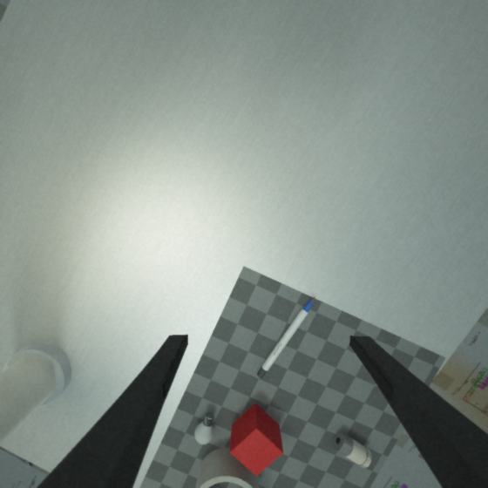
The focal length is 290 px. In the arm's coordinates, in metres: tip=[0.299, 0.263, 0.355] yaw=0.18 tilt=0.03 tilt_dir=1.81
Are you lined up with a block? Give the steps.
Block: pixel (255, 439)
Spot straight below the gripper: (253, 248)
Offset right in the picture ≈ 0.003 m
Offset up in the picture ≈ -0.252 m
Picture right, in the arm's axes = (cos(yaw), sin(yaw)) = (cos(0.18), sin(0.18)) = (0.984, 0.179)
Picture up, in the arm's axes = (-sin(yaw), cos(yaw)) = (-0.179, 0.984)
Move = offset right * picture right + offset up * picture up = 0.003 * (0.984, 0.179) + (-0.252) * (-0.179, 0.984) = (0.048, -0.247) m
New position = tip + move = (0.299, 0.263) + (0.048, -0.247) = (0.347, 0.016) m
Distance to move = sqrt(0.048^2 + (-0.247)^2) = 0.252 m
Lined up (within 0.02 m)? 0.252 >= 0.02, so no
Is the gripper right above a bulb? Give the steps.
Bulb: pixel (205, 430)
Spot straight below the gripper: (253, 248)
Offset right in the picture ≈ -0.069 m
Offset up in the picture ≈ -0.263 m
Picture right, in the arm's axes = (cos(yaw), sin(yaw)) = (cos(0.18), sin(0.18)) = (0.984, 0.179)
Picture up, in the arm's axes = (-sin(yaw), cos(yaw)) = (-0.179, 0.984)
Move = offset right * picture right + offset up * picture up = -0.069 * (0.984, 0.179) + (-0.263) * (-0.179, 0.984) = (-0.021, -0.271) m
New position = tip + move = (0.299, 0.263) + (-0.021, -0.271) = (0.278, -0.008) m
Distance to move = sqrt((-0.021)^2 + (-0.271)^2) = 0.272 m
Lined up (within 0.02 m)? 0.272 >= 0.02, so no
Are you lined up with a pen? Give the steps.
Pen: pixel (284, 340)
Spot straight below the gripper: (253, 248)
Offset right in the picture ≈ 0.044 m
Offset up in the picture ≈ -0.131 m
Picture right, in the arm's axes = (cos(yaw), sin(yaw)) = (cos(0.18), sin(0.18)) = (0.984, 0.179)
Picture up, in the arm's axes = (-sin(yaw), cos(yaw)) = (-0.179, 0.984)
Move = offset right * picture right + offset up * picture up = 0.044 * (0.984, 0.179) + (-0.131) * (-0.179, 0.984) = (0.067, -0.121) m
New position = tip + move = (0.299, 0.263) + (0.067, -0.121) = (0.366, 0.142) m
Distance to move = sqrt(0.067^2 + (-0.121)^2) = 0.138 m
Lined up (within 0.02 m)? 0.138 >= 0.02, so no
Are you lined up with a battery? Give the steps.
Battery: pixel (352, 450)
Spot straight below the gripper: (253, 248)
Offset right in the picture ≈ 0.144 m
Offset up in the picture ≈ -0.291 m
Picture right, in the arm's axes = (cos(yaw), sin(yaw)) = (cos(0.18), sin(0.18)) = (0.984, 0.179)
Picture up, in the arm's axes = (-sin(yaw), cos(yaw)) = (-0.179, 0.984)
Move = offset right * picture right + offset up * picture up = 0.144 * (0.984, 0.179) + (-0.291) * (-0.179, 0.984) = (0.194, -0.261) m
New position = tip + move = (0.299, 0.263) + (0.194, -0.261) = (0.493, 0.002) m
Distance to move = sqrt(0.194^2 + (-0.261)^2) = 0.325 m
Lined up (within 0.02 m)? 0.325 >= 0.02, so no
